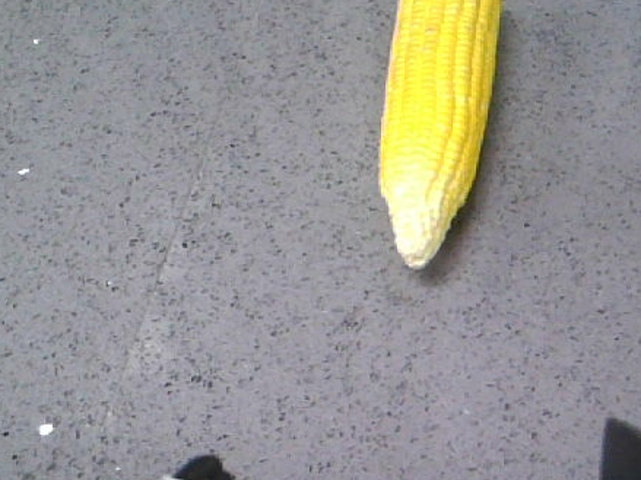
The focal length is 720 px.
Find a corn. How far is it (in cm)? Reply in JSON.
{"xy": [440, 73], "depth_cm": 31.0}
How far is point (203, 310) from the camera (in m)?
0.298
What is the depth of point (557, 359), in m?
0.288
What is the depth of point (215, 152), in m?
0.343
